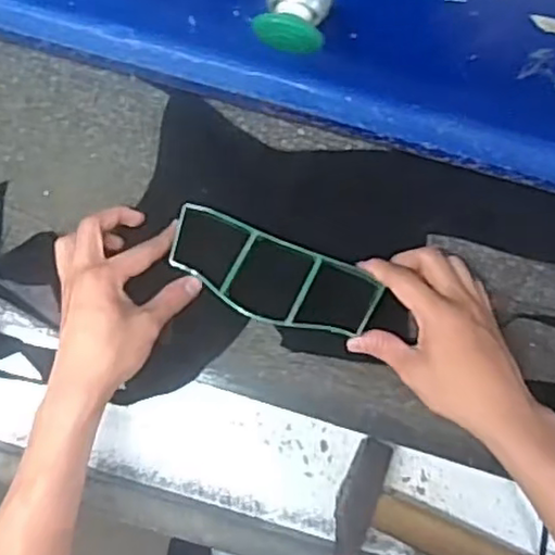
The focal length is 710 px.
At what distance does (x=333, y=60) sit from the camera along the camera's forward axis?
1.552ft

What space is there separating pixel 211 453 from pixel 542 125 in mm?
362

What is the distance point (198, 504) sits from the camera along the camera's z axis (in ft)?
1.927

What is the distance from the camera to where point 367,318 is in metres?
0.548

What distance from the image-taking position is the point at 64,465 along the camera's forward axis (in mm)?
468

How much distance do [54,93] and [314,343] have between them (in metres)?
0.305

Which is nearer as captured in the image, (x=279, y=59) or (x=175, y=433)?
(x=279, y=59)

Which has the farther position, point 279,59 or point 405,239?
point 405,239

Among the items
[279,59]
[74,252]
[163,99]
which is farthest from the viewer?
[163,99]

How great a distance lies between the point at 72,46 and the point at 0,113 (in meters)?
0.134

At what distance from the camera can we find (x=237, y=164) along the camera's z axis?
0.590 m

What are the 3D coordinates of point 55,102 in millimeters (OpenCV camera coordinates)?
(-190, -151, 589)

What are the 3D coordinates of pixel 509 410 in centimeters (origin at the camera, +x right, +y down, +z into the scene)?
(15.4, 8.6, 48.3)

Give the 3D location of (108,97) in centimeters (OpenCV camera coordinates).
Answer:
(-14.6, -15.6, 59.1)

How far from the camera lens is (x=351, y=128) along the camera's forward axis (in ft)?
1.623

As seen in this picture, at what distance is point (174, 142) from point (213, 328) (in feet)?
0.523

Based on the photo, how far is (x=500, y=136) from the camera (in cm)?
48.2

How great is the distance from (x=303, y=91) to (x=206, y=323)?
0.665 feet

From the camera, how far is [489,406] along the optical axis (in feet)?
1.596

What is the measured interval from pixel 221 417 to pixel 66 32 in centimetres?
32.9

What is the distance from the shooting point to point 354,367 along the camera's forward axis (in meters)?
0.577

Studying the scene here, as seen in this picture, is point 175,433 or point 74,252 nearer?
point 74,252

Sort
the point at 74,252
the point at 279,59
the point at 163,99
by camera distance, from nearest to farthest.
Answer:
the point at 279,59 < the point at 74,252 < the point at 163,99
